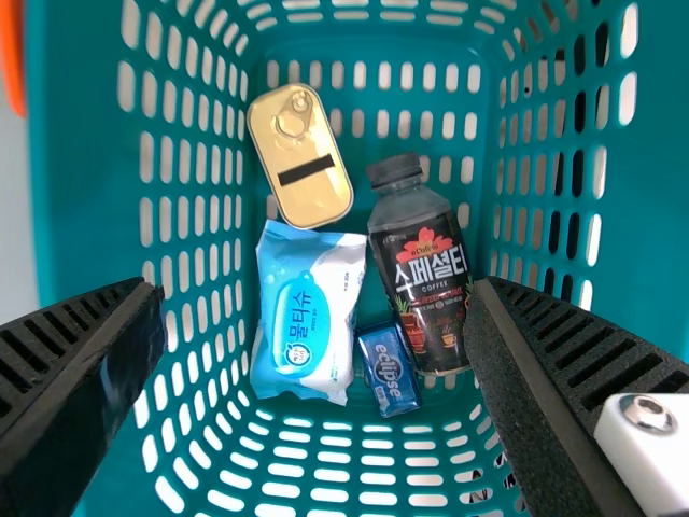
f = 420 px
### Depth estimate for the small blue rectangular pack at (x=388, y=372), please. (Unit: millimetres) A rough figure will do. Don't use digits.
Three hundred fifty-three millimetres

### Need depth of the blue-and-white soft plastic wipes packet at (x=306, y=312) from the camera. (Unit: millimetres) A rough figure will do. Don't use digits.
Three hundred nineteen millimetres

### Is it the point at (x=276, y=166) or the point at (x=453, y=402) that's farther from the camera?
The point at (x=453, y=402)

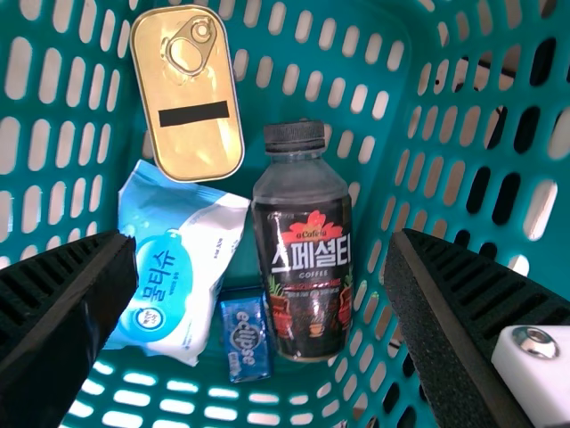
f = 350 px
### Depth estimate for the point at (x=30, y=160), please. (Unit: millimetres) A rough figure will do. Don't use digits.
One hundred sixty-eight millimetres

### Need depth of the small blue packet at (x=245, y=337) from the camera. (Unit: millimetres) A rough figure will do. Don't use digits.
Two hundred seventy-nine millimetres

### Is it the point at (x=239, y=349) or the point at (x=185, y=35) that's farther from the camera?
The point at (x=239, y=349)

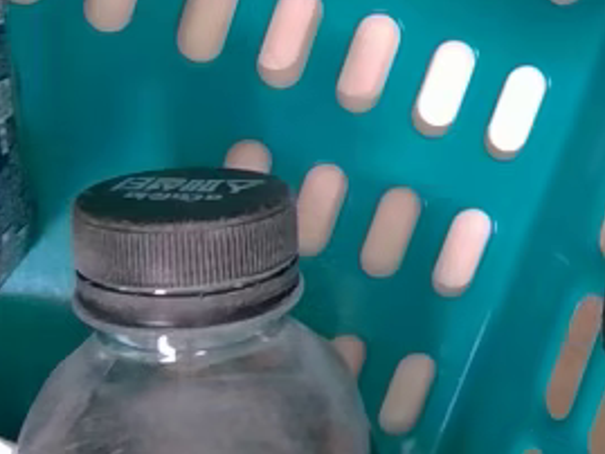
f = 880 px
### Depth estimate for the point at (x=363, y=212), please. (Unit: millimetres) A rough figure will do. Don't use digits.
Two hundred millimetres

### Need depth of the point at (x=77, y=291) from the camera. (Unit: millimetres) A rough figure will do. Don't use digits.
One hundred fifty-six millimetres

